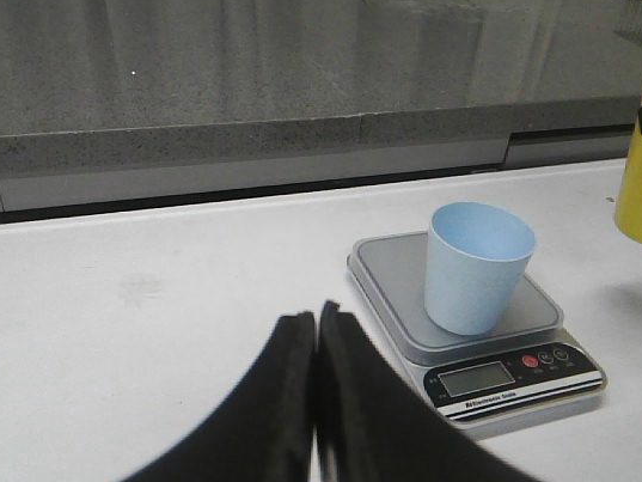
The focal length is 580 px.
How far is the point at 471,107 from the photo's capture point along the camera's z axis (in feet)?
2.268

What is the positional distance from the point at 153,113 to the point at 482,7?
77.9 cm

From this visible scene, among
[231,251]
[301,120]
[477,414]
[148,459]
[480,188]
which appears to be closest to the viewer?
[148,459]

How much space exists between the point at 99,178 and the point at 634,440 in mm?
529

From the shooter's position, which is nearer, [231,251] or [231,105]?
[231,251]

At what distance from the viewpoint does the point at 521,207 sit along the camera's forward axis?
0.698 m

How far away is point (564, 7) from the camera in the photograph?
1.175 metres

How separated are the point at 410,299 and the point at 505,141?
0.361m

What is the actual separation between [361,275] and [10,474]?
0.974ft

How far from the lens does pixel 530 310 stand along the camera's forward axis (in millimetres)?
493

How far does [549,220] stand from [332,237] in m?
0.256

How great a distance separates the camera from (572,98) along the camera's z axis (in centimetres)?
73.9

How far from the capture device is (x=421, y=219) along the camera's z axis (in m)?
0.660

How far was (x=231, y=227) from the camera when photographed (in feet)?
2.034

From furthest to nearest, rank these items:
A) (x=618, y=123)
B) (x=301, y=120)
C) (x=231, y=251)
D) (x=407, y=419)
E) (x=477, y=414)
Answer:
(x=618, y=123), (x=301, y=120), (x=231, y=251), (x=477, y=414), (x=407, y=419)

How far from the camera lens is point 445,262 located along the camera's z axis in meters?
0.421

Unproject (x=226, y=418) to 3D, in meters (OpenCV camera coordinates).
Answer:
(-0.013, 0.024, 0.081)

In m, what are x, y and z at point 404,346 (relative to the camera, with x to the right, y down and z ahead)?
(0.065, 0.081, 0.458)

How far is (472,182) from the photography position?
2.427ft

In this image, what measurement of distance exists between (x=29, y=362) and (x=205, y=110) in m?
0.305

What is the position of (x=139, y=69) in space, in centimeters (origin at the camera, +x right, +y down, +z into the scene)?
(-22.3, -20.9, 71.1)

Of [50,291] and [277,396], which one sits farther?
[50,291]
